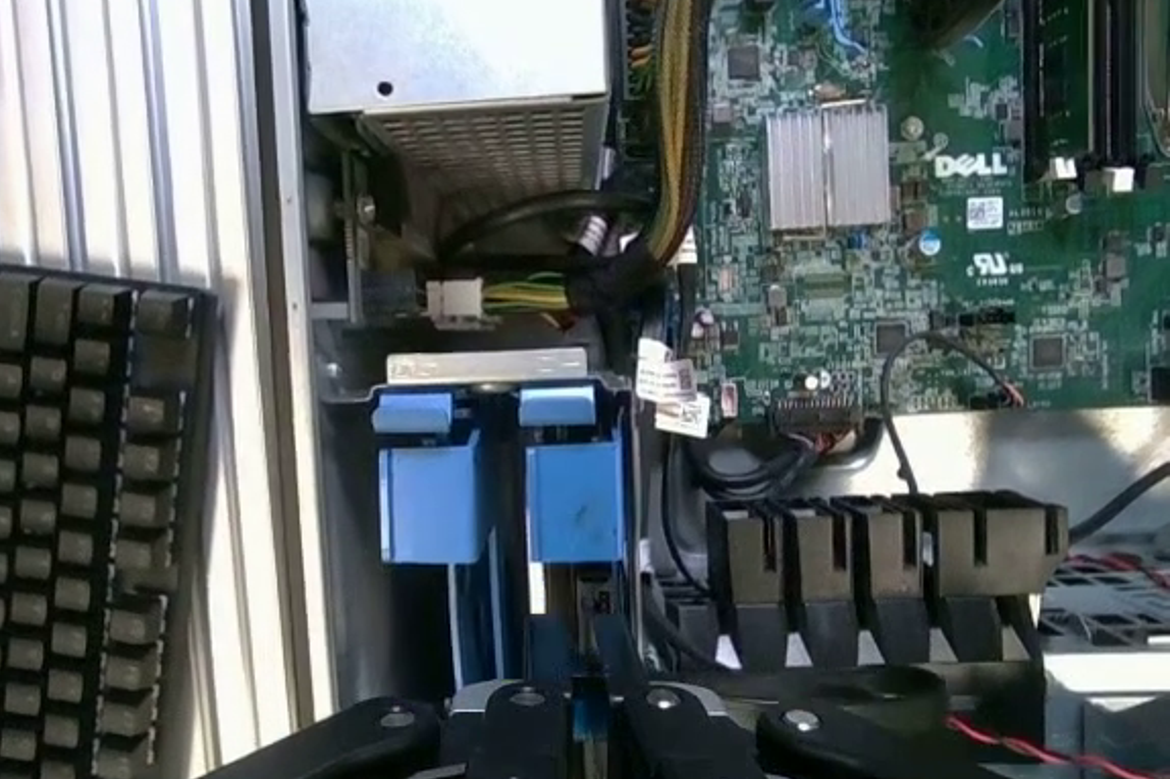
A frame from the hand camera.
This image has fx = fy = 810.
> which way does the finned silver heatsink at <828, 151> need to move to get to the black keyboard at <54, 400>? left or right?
Left
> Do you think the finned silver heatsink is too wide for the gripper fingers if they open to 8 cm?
Nope
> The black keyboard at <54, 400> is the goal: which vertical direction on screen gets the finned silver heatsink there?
Down
